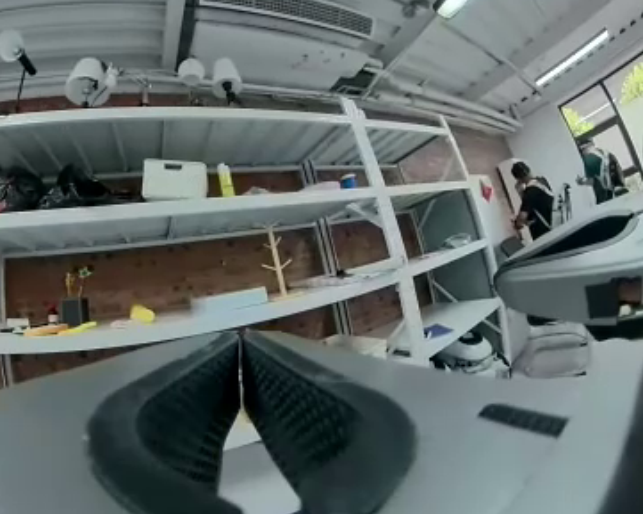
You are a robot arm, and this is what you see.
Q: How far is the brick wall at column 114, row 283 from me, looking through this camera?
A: 115.1 cm
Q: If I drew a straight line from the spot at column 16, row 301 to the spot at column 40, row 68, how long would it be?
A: 167.4 cm
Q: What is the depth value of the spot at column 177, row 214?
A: 81.6 cm
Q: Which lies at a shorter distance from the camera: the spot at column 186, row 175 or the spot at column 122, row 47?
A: The spot at column 186, row 175
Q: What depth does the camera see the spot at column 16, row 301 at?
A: 83.0 cm
